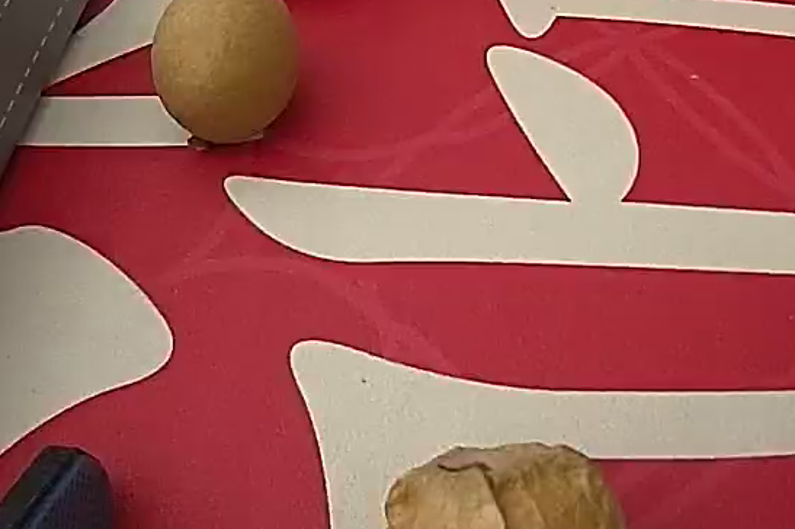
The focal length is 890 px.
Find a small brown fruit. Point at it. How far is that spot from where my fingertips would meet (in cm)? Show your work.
Where the fingertips would meet: pixel (483, 436), depth ≈ 13.1 cm
Small brown fruit: pixel (228, 41), depth ≈ 13.1 cm
Ahead = object depth - fingertip depth = 13.1 - 13.1 = 0.0 cm
Right of the fingertips ≈ -3.9 cm
Down from the fingertips ≈ -5.9 cm
Straight-line distance = sqrt(ahead^2 + right^2 + down^2) = sqrt(0.0^2 + (-3.9)^2 + (-5.9)^2) = 7.1 cm
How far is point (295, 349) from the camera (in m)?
0.12
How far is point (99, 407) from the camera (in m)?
0.12
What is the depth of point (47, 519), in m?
0.09
